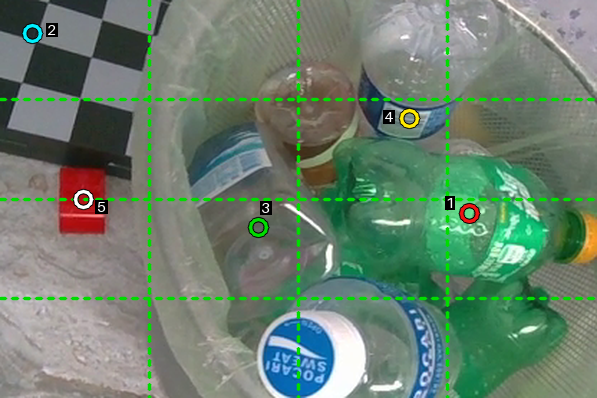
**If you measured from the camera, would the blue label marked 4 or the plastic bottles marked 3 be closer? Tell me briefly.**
Looks like the plastic bottles.

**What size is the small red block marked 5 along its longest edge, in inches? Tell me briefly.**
Maybe 2.0 inches.

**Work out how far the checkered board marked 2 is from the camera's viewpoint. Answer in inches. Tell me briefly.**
I'd say 17.1 inches.

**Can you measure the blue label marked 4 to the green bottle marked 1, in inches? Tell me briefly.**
I'd say 2.6 inches.

